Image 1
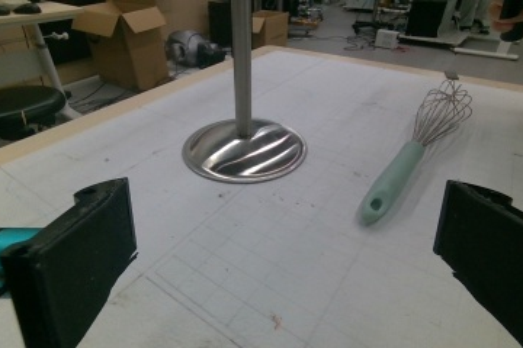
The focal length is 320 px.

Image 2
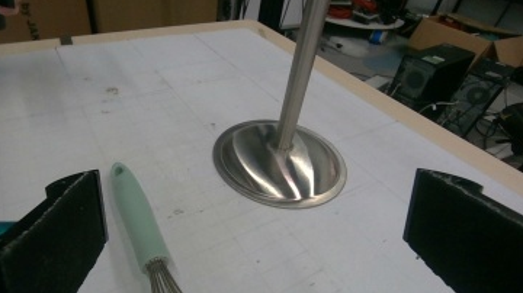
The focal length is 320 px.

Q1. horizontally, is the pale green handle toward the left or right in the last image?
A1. Left

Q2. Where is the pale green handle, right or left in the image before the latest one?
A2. Right

